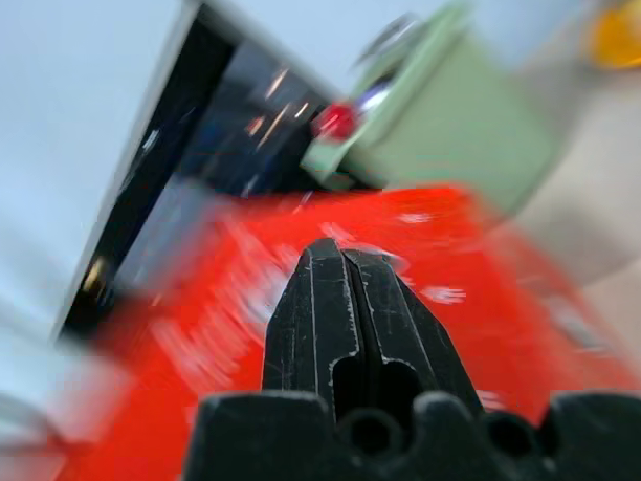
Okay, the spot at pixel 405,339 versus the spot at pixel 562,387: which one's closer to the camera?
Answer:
The spot at pixel 405,339.
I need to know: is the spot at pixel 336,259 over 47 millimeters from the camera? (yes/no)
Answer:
Yes.
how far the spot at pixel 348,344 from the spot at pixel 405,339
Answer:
10 millimeters.
